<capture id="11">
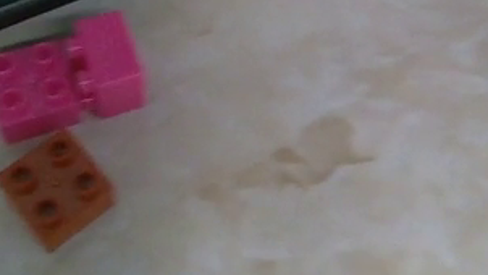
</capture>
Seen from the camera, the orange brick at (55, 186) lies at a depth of 231 mm.
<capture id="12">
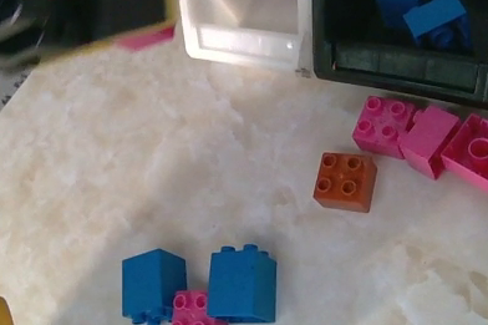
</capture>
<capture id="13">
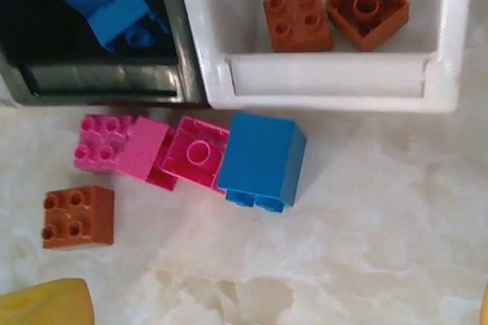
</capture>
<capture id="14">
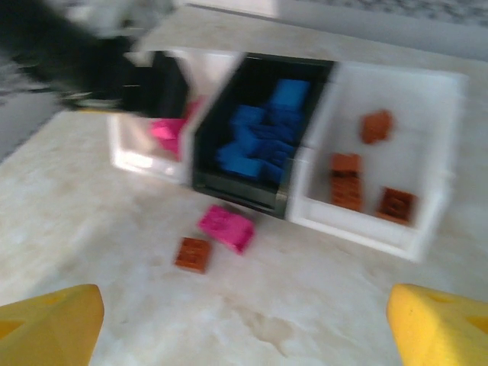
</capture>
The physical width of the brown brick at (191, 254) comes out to 33 mm.
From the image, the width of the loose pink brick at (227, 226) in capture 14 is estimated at 34 mm.
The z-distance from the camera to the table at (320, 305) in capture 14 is 281 mm.
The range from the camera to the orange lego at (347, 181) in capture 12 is 297 mm.
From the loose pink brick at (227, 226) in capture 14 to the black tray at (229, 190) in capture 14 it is 38 mm.
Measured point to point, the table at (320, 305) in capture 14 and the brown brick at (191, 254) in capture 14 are 137 mm apart.
